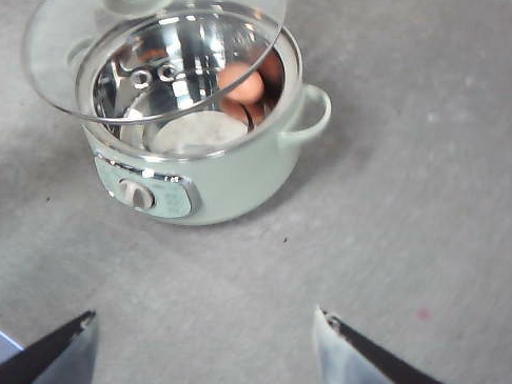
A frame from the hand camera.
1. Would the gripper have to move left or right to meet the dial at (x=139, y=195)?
left
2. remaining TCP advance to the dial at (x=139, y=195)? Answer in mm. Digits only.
335
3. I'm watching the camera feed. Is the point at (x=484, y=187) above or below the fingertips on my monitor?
above
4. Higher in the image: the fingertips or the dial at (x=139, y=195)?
the dial at (x=139, y=195)
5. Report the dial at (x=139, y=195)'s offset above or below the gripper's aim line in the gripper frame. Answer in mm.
down 64
